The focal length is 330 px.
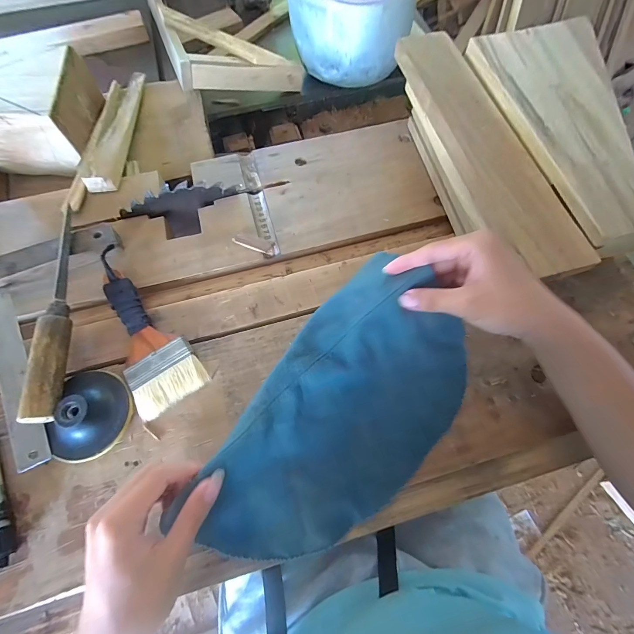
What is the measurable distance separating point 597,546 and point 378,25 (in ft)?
5.12

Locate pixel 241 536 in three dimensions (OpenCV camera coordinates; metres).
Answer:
(-0.067, 0.197, 0.292)

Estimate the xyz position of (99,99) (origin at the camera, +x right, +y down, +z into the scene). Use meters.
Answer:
(-0.353, -0.353, 0.530)

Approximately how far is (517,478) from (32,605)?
18.50 inches

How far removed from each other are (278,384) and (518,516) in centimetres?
122.5

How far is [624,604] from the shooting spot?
100.9cm

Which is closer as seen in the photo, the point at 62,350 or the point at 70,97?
the point at 62,350

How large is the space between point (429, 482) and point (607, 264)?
352 mm

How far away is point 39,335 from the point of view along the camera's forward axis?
0.33 m

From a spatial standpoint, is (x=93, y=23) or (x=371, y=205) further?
(x=93, y=23)

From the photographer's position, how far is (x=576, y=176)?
12.97 inches

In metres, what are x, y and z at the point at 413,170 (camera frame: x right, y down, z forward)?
(0.141, -0.214, 0.477)

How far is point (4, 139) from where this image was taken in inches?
17.78

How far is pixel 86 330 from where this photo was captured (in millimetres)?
384

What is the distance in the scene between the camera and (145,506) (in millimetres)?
241

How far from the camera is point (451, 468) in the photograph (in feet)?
1.08

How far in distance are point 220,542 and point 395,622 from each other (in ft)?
0.72

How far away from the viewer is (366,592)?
1.260 feet

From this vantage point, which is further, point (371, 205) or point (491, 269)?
point (371, 205)

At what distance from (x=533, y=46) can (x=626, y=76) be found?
2381mm

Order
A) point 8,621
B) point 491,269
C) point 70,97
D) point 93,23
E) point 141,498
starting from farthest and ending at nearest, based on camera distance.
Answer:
point 93,23
point 70,97
point 8,621
point 491,269
point 141,498

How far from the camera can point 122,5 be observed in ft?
2.54

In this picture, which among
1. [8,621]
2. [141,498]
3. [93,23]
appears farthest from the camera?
[93,23]
